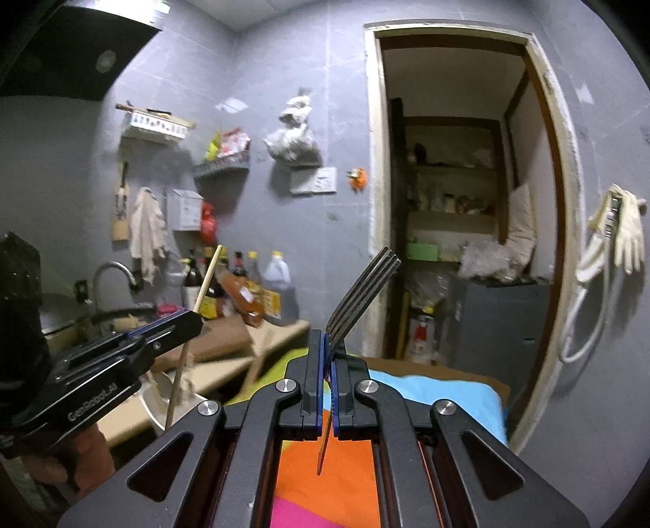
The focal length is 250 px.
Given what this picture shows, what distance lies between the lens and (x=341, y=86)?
740 mm

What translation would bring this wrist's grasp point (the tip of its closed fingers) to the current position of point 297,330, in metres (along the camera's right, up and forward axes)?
(-0.085, -0.164, 0.696)

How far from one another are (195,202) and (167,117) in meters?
0.375

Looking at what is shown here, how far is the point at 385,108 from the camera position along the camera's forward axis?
738 mm

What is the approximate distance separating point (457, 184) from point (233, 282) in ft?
5.977

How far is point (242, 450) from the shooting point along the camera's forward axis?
49 mm

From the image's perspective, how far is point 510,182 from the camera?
4.679 ft

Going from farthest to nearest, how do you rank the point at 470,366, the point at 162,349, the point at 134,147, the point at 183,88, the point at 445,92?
the point at 445,92, the point at 470,366, the point at 183,88, the point at 134,147, the point at 162,349

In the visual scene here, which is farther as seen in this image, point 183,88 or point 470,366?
point 470,366

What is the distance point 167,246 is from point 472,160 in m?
2.158

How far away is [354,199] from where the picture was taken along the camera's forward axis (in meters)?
0.789

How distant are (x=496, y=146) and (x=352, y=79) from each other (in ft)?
4.885

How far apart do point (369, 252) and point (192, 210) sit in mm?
708

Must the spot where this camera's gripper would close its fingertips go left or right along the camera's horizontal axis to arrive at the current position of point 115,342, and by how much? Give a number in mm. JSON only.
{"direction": "left", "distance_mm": 157}

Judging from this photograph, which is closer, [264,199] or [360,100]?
[360,100]

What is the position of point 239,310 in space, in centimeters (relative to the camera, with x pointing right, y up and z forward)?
(-28.9, -13.7, 82.5)

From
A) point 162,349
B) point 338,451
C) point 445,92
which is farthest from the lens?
point 445,92

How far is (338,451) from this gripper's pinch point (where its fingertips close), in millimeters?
297

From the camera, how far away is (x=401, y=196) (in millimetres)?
1478

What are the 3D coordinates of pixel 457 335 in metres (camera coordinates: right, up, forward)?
(0.654, -0.312, 1.056)

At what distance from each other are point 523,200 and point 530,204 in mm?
78

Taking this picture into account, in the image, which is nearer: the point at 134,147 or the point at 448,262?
the point at 134,147

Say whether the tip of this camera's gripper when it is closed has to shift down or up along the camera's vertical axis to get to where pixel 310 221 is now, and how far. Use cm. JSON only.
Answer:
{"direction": "up", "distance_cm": 20.8}

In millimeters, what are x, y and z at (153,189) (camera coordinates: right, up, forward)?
(-656, 318, 772)

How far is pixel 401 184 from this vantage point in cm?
146.3

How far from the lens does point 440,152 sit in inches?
68.38

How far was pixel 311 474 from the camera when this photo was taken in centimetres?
26.3
